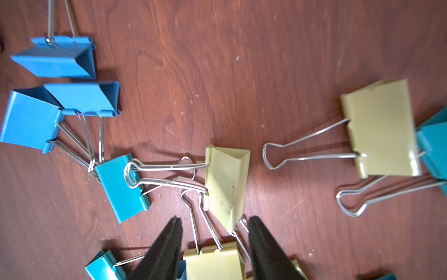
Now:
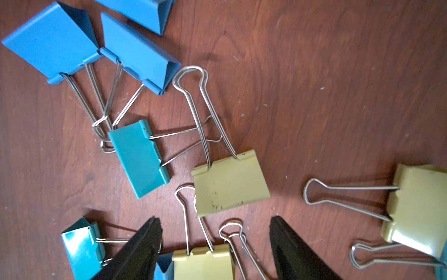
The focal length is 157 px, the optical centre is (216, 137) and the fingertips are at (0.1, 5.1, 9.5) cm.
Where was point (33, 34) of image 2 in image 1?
[14, 123]
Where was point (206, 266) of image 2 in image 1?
[216, 264]
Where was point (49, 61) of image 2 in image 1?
[33, 135]
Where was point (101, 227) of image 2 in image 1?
[116, 252]
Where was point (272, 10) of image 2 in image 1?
[167, 15]
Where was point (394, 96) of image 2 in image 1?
[308, 32]
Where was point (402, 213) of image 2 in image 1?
[363, 144]
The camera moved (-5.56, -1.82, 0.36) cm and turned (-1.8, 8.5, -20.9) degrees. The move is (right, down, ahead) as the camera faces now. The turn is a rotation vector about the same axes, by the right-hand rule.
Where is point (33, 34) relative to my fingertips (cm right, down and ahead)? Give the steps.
Match in image 1: (14, 123)
Lens distortion: small
Without the rotation = (14, 123) rotated by (1.8, -8.5, 20.9) degrees = (-40, 20)
Shift in x = -40 − 33 = -73 px
Pixels from centre = -40 − 216 = -256 px
Depth = (focal length × move right − pixels from centre × move ahead) ÷ shift = (157 × (-5.56) − (-256) × 0.36) ÷ (-73) = (-872.92 − (-92.16)) ÷ (-73) = -780.76 ÷ (-73) = 10.7 cm
Right of the camera ≈ -12.6 cm
Down from the camera ≈ -6.6 cm
From the fingertips = (right, down, depth) − fingertips = (-12.6, -6.6, 10.7) − (0.1, 5.1, 9.5) = (-12.7, -11.7, 1.2) cm
Would the fingertips close on that exact spot? no
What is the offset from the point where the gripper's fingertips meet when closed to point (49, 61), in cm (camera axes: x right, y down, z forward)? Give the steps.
Match in image 1: (33, 135)
Lens distortion: small
Without the rotation = (33, 135) rotated by (1.8, -8.5, 20.9) degrees = (-18, 44)
Shift in x = -18 − 49 = -67 px
Pixels from centre = -18 − 216 = -234 px
Depth = (focal length × move right − pixels from centre × move ahead) ÷ shift = (157 × (-5.56) − (-234) × 0.36) ÷ (-67) = (-872.92 − (-84.24)) ÷ (-67) = -788.68 ÷ (-67) = 11.8 cm
Right of the camera ≈ -12.6 cm
Down from the camera ≈ -5.4 cm
From the fingertips = (right, down, depth) − fingertips = (-12.6, -5.4, 11.8) − (0.1, 5.1, 9.5) = (-12.7, -10.5, 2.3) cm
Would the fingertips close on that exact spot? no
